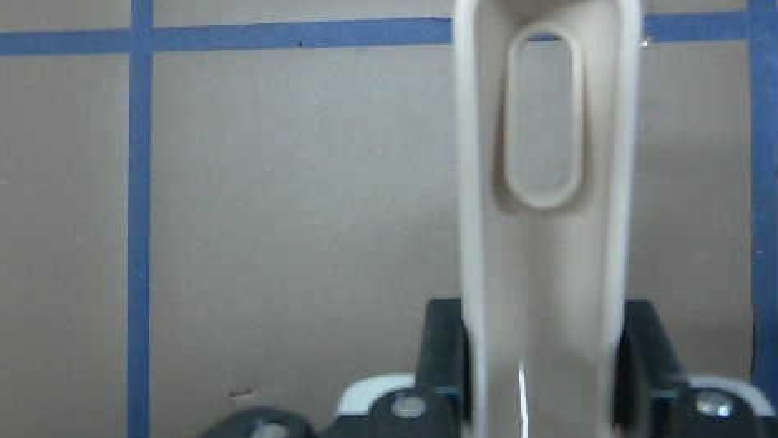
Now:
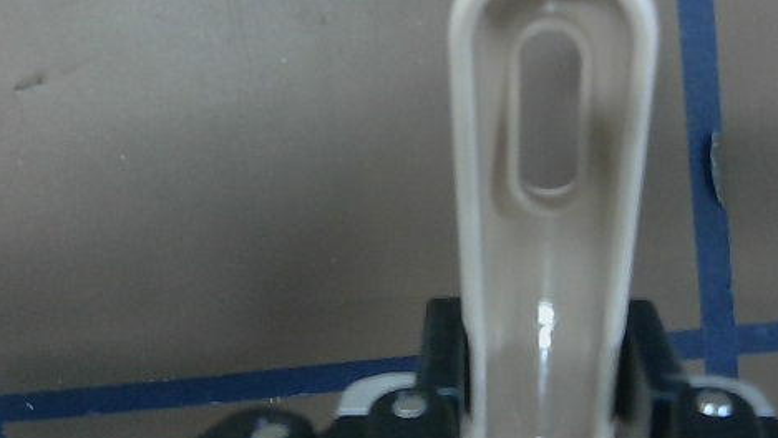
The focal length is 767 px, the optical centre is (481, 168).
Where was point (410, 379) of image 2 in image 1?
on the gripper
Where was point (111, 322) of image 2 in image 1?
out of view
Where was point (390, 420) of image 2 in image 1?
on the gripper
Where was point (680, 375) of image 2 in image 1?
on the gripper
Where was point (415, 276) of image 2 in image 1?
out of view
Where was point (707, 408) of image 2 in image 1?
on the gripper
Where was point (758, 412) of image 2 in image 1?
on the gripper
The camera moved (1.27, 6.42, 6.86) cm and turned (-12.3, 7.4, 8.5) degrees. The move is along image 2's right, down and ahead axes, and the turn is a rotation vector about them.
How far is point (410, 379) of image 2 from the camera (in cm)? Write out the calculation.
Same point in image 1: it moves with the camera, so can't triangulate
Depth ≈ 12.1 cm
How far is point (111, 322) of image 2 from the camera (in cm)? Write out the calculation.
Same point in image 1: out of view, so can't triangulate
Depth ≈ 24.4 cm
